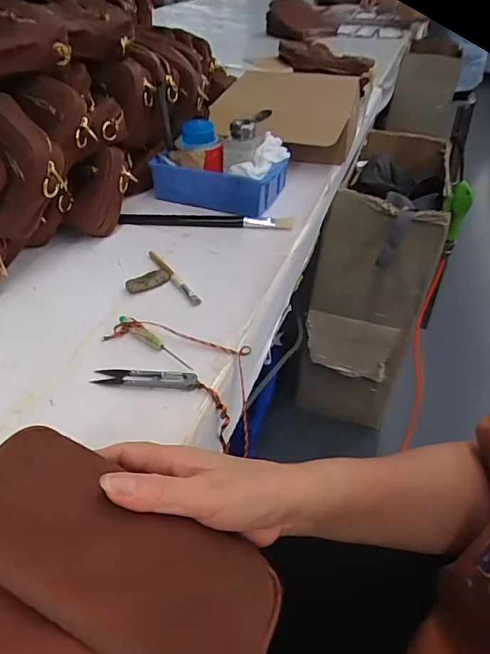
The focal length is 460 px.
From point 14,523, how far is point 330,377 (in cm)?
115.3

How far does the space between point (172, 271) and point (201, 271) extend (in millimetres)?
37

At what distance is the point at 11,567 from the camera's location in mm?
214

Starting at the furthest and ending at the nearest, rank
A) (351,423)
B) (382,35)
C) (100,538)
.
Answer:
(382,35), (351,423), (100,538)

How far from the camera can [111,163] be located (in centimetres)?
63.7

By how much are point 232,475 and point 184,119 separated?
0.65 m

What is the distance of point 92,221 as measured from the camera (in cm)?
65.2

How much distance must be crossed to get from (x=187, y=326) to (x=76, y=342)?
0.12 m

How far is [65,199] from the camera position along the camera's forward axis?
2.020 ft

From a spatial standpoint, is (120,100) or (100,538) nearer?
(100,538)

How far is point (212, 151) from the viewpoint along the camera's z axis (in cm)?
72.8

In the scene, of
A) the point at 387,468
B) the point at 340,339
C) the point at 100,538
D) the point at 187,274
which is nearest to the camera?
the point at 100,538

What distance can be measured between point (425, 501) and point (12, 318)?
46.4cm

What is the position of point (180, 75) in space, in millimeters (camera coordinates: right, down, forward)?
(-106, -411, 759)

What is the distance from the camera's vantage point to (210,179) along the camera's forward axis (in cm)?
69.5

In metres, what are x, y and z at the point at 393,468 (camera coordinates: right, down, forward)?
(0.115, 0.109, 0.358)

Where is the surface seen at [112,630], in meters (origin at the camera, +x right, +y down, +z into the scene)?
(-0.061, 0.141, 0.215)

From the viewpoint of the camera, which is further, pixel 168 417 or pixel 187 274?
pixel 187 274

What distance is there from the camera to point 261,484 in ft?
0.94

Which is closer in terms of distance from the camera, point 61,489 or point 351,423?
point 61,489

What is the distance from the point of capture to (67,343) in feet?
1.66

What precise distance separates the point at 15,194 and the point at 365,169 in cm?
91.5

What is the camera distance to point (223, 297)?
55.6cm
